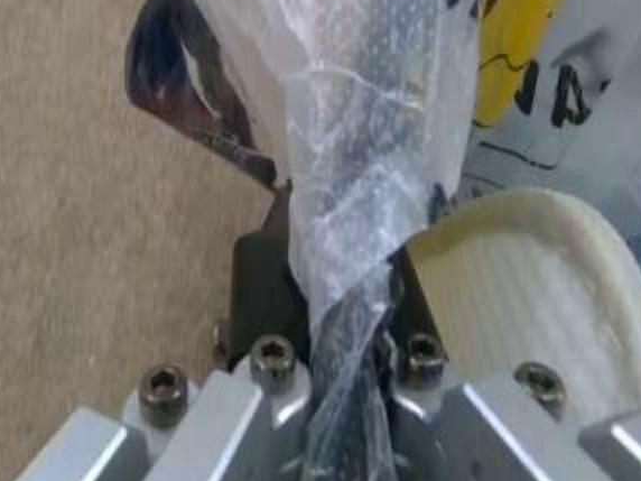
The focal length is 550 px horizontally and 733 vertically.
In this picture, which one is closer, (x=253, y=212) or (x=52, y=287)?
(x=52, y=287)

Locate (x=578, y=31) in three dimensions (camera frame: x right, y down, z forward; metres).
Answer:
(0.073, -0.045, 0.164)

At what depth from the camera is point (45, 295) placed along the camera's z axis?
1.009 ft

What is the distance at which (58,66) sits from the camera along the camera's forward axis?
1.121 ft

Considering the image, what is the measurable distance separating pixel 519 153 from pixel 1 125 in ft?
0.974

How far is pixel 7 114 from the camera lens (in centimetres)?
32.3

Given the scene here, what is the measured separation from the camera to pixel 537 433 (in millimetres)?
83

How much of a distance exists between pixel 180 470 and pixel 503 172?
0.163m

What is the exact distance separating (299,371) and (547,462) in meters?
0.041

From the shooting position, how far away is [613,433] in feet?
0.282

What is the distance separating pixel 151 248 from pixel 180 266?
20mm

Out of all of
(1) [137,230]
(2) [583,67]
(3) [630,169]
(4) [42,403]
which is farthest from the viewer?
(1) [137,230]

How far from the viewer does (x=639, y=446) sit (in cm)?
8.4

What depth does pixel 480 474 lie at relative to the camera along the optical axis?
0.292 feet

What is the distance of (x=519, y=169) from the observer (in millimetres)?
204

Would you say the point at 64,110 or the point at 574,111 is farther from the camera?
the point at 64,110

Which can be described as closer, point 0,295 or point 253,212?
point 0,295

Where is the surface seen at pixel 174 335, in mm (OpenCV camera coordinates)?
(-90, 44, 329)

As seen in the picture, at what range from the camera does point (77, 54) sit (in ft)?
1.142

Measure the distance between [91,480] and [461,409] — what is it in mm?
58

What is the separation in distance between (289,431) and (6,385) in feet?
0.859

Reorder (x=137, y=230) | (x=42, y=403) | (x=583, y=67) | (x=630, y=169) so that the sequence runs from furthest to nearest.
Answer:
1. (x=137, y=230)
2. (x=42, y=403)
3. (x=630, y=169)
4. (x=583, y=67)

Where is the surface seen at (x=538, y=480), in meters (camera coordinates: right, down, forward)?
(0.029, 0.024, 0.077)
